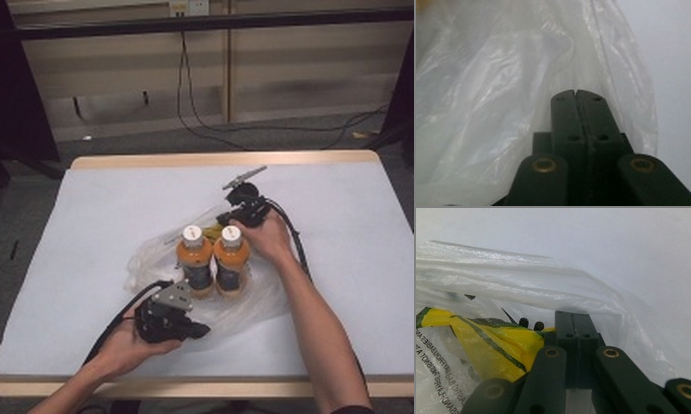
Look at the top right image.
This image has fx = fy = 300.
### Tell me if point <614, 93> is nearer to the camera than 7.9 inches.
yes

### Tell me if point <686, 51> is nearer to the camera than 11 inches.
yes

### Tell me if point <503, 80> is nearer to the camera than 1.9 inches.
no

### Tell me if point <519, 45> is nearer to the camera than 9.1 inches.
yes

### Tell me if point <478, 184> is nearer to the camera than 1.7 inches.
no

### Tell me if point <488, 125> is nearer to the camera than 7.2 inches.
yes

